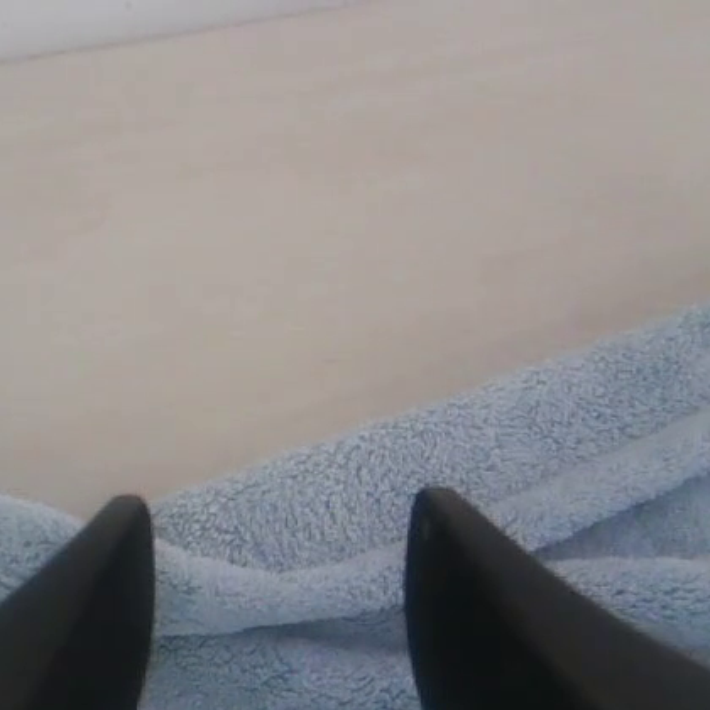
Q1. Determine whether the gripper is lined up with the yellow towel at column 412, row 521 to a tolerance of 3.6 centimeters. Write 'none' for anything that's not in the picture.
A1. none

Q2. Sideways move to line up with the towel at column 301, row 584, please. Write 'none' for anything that's not in the picture.
A2. Right by 0.4 centimeters.

